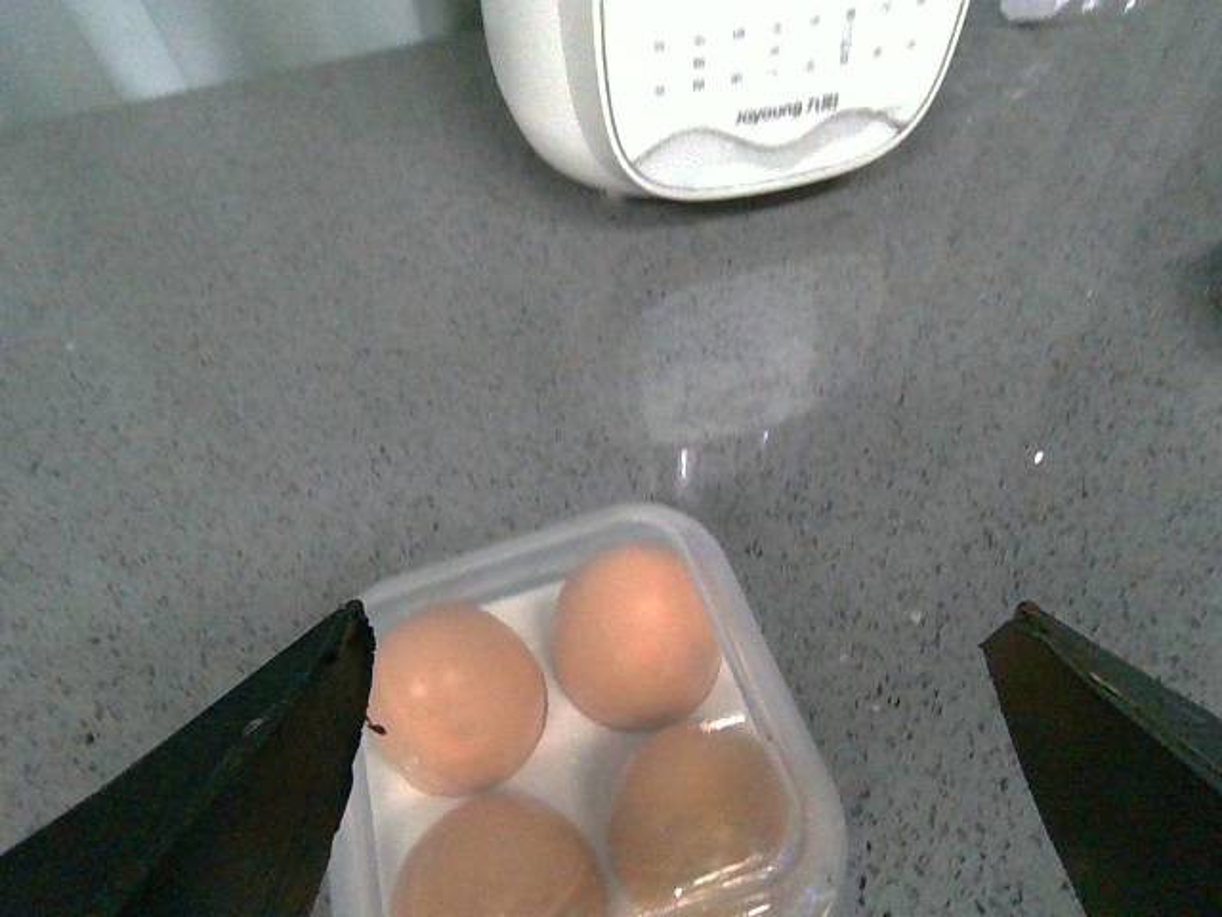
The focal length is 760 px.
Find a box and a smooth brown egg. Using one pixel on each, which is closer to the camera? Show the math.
Box: pixel (489, 572), depth ≈ 17.3 cm
Smooth brown egg: pixel (503, 854), depth ≈ 14.1 cm
Compare the depths: 14.1 < 17.3
Closer to the camera: smooth brown egg
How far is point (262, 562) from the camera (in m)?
0.255
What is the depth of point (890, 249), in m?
0.342
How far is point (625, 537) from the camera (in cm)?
18.1
